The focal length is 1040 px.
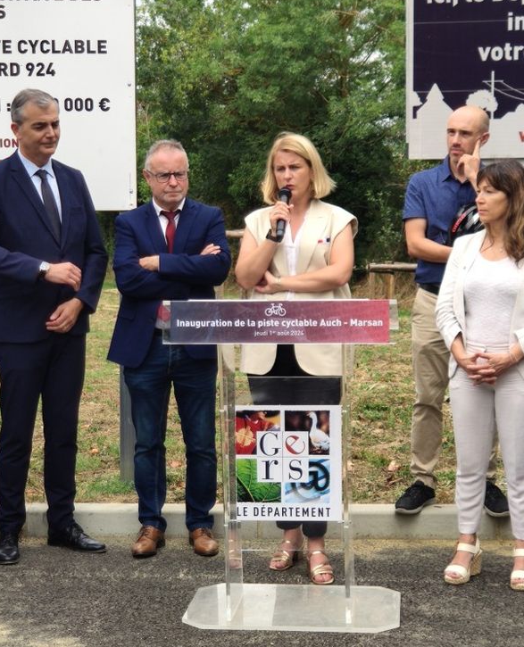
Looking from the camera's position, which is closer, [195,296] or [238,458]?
[238,458]

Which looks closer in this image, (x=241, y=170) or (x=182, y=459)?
(x=182, y=459)

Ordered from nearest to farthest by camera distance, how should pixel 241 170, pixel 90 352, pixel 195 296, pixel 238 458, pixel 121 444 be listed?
pixel 238 458, pixel 195 296, pixel 121 444, pixel 90 352, pixel 241 170

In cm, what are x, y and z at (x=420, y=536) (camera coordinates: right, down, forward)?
(85, 115, 565)

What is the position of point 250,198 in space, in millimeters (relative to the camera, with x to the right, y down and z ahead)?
(-407, -4376, 36479)

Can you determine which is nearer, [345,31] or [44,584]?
[44,584]

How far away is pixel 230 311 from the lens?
13.8 ft

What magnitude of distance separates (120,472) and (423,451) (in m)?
2.04

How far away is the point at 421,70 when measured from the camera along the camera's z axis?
21.7ft

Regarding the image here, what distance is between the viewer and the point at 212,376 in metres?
5.42

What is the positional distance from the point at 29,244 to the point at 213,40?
3532 centimetres

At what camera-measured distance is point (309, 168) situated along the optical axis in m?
4.94

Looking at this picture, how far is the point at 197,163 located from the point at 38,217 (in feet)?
110

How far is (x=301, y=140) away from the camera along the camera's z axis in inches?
193

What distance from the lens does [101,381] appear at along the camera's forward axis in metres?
10.4

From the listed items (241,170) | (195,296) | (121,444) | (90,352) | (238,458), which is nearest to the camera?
(238,458)

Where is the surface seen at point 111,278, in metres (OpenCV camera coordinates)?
(-3.83, -1.14, 26.60)

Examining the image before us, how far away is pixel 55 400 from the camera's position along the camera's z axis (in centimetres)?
543

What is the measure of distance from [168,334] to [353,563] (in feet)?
4.69

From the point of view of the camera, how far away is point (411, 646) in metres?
4.16

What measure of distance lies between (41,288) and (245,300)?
1.52 metres

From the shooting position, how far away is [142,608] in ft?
15.3

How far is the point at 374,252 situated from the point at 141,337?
878 inches
